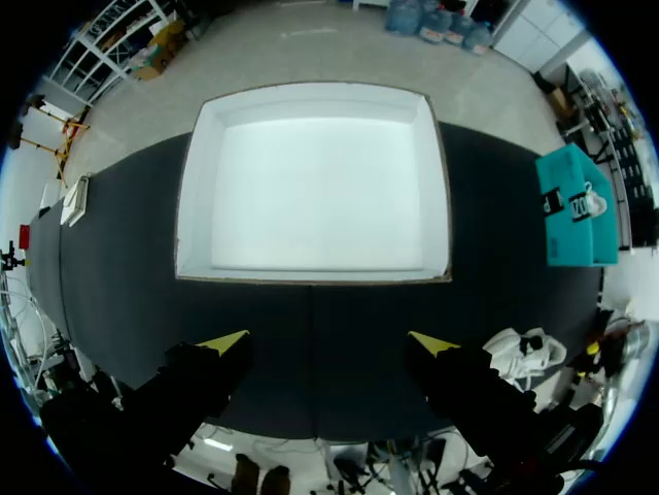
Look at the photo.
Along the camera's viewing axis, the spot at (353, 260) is 0.35 m out.
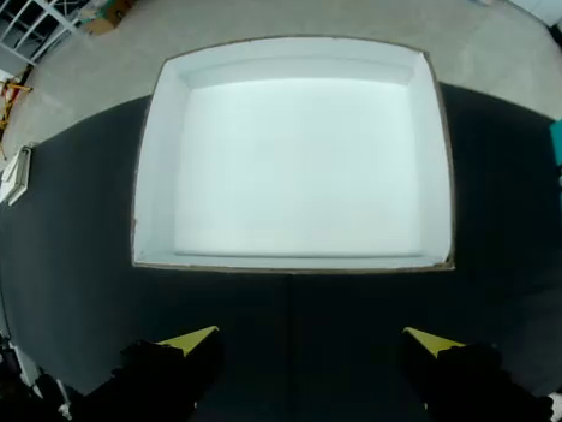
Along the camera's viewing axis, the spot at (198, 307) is 0.36 m out.
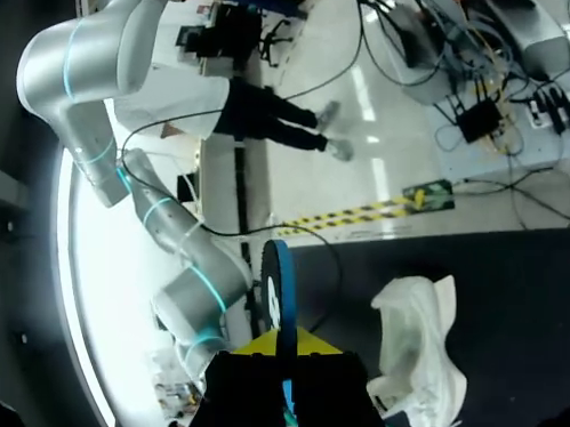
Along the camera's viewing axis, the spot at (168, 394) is 2.31 m out.
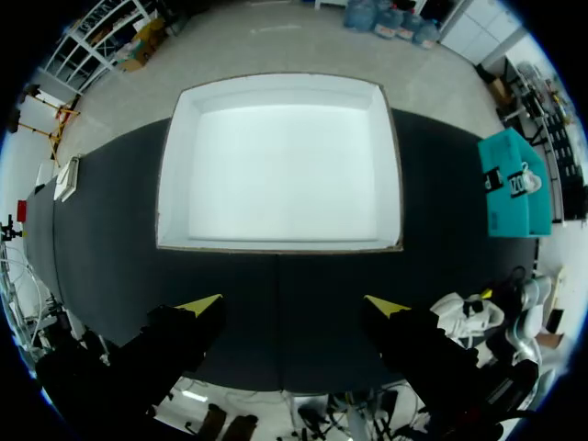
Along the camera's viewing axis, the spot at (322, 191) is 0.35 m out.
